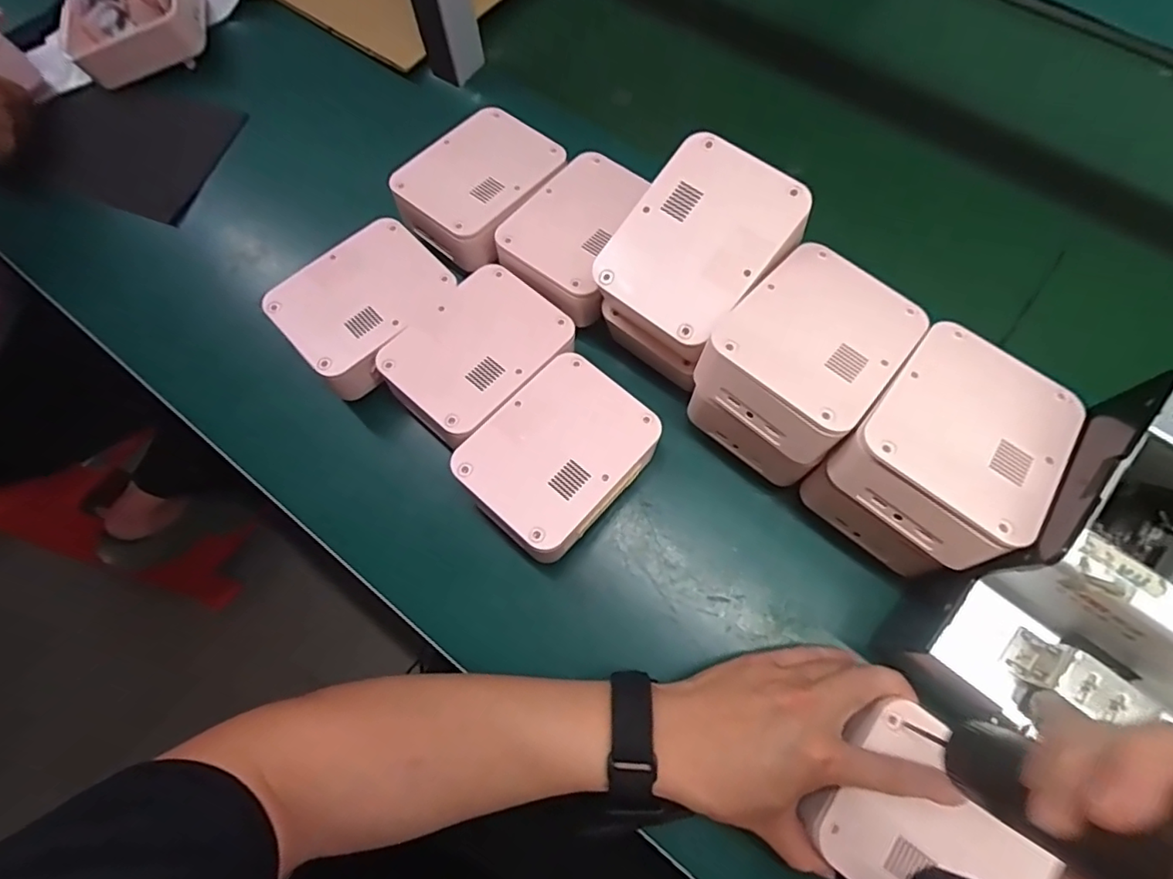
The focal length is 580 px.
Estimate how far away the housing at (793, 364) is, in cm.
36.3
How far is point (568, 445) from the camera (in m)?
0.395
